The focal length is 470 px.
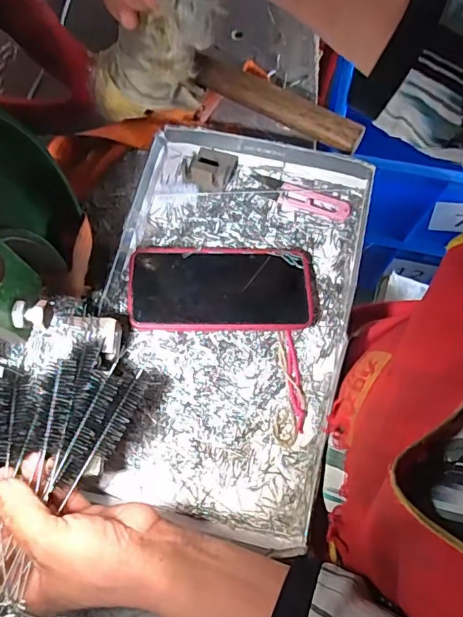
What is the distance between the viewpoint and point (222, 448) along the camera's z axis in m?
0.398

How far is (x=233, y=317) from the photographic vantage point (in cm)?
41.3

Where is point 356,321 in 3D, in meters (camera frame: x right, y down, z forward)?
(0.134, 0.017, 0.508)

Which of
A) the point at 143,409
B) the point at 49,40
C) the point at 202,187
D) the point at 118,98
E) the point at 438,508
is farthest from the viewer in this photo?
the point at 202,187

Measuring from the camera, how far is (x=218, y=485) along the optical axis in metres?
0.388

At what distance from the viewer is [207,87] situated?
0.508 m

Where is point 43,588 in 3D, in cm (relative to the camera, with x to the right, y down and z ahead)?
(-10.8, 16.2, 26.2)

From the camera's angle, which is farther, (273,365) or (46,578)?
(273,365)

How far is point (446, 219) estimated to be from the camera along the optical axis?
85.9 cm

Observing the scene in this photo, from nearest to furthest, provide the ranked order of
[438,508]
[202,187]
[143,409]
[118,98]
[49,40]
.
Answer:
[438,508] → [49,40] → [118,98] → [143,409] → [202,187]

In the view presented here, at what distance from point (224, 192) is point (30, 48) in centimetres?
20.8

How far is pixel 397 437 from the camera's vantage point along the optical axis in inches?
12.01

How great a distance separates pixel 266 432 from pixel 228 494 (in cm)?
6.1

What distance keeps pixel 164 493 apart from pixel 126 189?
294mm

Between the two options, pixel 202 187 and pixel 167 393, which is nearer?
pixel 167 393

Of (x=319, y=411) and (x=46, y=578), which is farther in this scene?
(x=319, y=411)

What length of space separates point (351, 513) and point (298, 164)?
321mm

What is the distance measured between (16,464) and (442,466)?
27.1 centimetres

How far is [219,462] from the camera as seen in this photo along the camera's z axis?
394mm

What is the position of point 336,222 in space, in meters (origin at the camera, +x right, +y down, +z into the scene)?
(0.102, -0.081, 0.468)

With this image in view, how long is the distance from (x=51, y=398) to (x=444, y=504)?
9.71 inches

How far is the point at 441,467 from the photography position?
0.938 feet

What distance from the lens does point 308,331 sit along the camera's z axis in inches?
17.04
